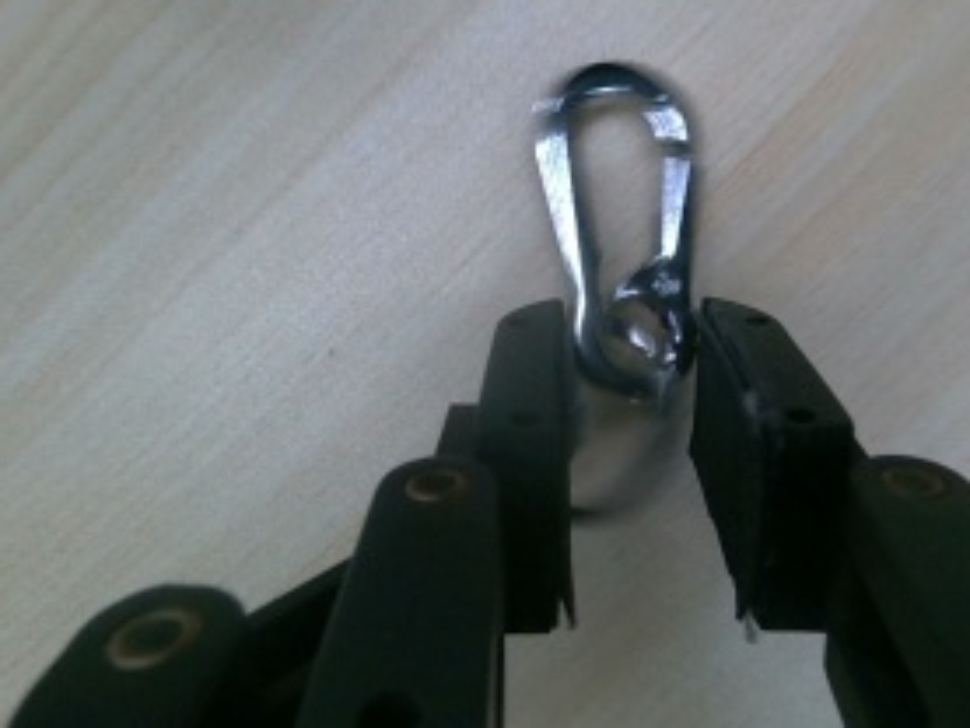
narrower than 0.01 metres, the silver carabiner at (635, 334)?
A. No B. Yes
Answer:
A
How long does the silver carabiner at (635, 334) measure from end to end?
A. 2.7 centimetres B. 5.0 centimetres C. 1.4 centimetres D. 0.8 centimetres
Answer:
B
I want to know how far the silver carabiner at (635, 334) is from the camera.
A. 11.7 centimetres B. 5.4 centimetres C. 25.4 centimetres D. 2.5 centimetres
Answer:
A
